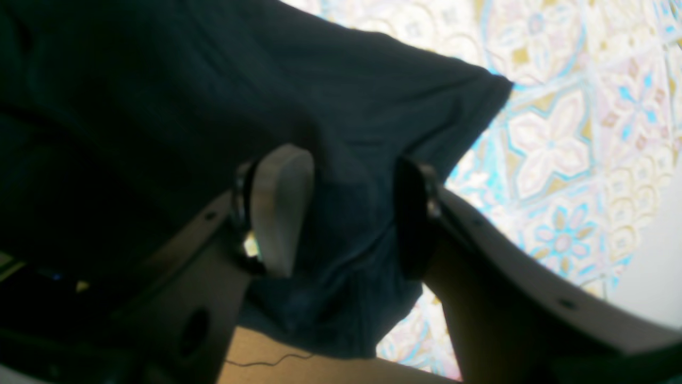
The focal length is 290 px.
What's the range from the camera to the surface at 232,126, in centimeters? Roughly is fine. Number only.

18

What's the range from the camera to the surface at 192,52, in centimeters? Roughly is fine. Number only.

17

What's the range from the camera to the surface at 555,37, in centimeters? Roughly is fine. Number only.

21

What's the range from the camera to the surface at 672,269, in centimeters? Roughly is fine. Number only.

30

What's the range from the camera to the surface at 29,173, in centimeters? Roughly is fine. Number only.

17

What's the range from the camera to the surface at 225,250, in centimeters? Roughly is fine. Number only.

8

